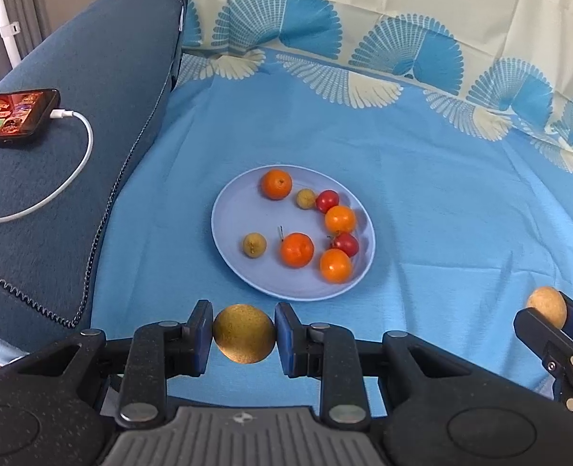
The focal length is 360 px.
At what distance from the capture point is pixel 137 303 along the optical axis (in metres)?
0.321

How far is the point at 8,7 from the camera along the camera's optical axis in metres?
0.443

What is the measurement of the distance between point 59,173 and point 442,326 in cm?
43.0

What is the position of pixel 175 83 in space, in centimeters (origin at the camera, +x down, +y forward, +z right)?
(-27.5, 58.6, -19.9)

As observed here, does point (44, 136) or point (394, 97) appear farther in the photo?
point (394, 97)

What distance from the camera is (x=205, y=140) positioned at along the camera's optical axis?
0.483m

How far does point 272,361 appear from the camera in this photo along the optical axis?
32.9 cm

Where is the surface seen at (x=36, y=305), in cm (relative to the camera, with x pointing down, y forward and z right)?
(5.9, 22.2, -19.2)

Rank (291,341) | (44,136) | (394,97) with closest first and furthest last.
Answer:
1. (291,341)
2. (44,136)
3. (394,97)

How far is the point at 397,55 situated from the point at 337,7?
0.523 feet

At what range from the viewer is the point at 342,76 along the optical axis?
2.063ft

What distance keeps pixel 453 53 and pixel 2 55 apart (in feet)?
3.255

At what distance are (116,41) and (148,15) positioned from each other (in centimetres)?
12.2

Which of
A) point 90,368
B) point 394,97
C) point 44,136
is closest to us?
point 90,368

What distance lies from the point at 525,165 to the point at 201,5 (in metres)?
0.705

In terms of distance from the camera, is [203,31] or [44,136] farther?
[203,31]

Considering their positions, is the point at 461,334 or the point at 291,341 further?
the point at 461,334

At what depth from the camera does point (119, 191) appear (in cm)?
38.0

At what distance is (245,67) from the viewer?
61.2 cm

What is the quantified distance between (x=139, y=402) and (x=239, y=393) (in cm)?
27.1

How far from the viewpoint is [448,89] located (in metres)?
0.683

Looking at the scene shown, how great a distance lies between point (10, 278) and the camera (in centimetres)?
20.2

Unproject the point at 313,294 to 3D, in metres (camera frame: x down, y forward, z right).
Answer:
(0.065, 0.371, 0.029)
